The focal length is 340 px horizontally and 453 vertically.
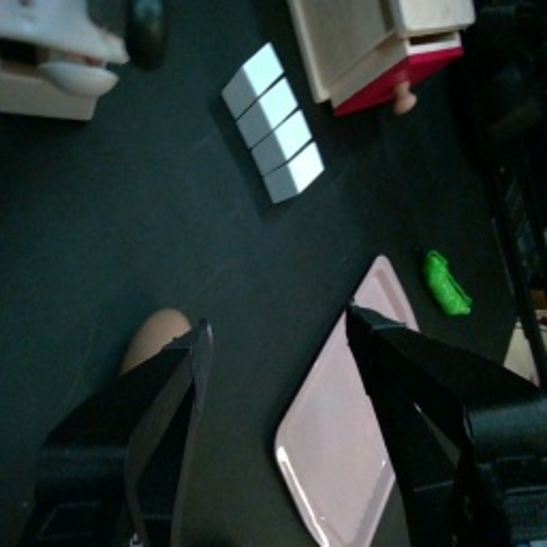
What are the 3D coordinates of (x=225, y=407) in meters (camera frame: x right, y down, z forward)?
(-0.039, 0.077, 0.262)

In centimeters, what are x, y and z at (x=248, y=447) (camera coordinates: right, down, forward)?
(-2.1, 10.4, 27.1)

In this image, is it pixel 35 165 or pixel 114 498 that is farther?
pixel 35 165

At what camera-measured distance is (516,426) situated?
0.072 m

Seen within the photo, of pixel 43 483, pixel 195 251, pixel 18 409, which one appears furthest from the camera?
pixel 195 251

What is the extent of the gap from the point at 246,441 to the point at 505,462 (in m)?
0.223

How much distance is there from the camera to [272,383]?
28.9cm

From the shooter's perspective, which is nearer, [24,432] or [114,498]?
[114,498]

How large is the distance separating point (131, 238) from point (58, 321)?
5.9 cm

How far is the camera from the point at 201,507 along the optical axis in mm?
243

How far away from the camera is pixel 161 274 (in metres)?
0.241

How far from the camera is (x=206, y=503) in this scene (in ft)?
0.806

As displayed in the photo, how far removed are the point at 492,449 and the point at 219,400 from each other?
21.3 centimetres

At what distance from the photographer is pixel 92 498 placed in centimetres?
6.9

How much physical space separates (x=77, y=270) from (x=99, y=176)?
0.050 metres

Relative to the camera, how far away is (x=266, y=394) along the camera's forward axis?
0.934 ft

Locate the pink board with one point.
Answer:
(353, 417)

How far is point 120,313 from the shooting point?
22.5 cm
